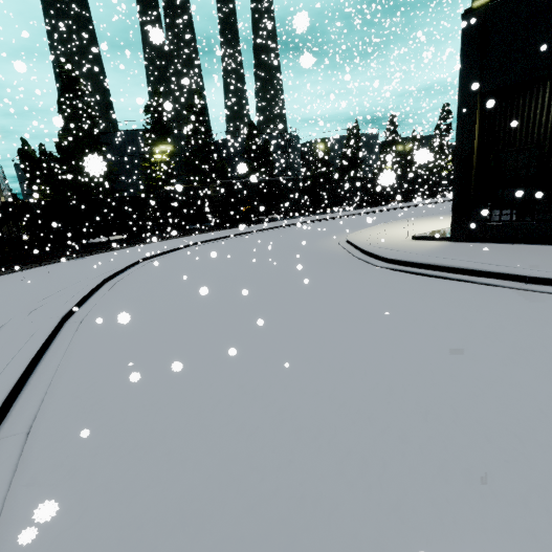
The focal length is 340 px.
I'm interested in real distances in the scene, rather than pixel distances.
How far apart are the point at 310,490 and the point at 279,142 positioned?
2440 inches

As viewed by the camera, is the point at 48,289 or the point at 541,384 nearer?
the point at 541,384

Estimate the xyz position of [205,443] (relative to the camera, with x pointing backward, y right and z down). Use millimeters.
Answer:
(-3641, -798, 1909)

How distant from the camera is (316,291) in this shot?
9.54 meters

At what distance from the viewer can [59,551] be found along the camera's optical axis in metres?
2.48

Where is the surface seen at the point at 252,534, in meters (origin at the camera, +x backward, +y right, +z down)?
(-2.56, -0.19, 2.09)

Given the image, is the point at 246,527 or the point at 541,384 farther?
the point at 541,384

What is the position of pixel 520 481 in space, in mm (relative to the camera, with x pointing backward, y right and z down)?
(-2938, 2126, 1801)

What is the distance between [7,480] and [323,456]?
3271mm

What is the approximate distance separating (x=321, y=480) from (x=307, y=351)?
9.22ft

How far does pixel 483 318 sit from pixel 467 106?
9.69m

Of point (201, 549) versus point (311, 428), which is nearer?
point (201, 549)

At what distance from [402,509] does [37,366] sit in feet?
21.0

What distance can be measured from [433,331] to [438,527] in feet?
13.5

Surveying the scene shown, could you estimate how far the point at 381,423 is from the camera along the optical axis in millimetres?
3793

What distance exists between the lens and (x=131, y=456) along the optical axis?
350 cm

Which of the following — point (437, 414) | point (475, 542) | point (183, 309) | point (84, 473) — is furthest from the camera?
point (183, 309)

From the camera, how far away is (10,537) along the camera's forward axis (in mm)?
2609

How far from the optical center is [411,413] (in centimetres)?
395

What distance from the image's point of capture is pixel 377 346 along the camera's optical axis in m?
5.80

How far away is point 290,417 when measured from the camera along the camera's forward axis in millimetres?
4003

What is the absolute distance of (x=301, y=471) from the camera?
3175 mm

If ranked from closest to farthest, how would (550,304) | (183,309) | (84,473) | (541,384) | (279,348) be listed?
(84,473), (541,384), (279,348), (550,304), (183,309)
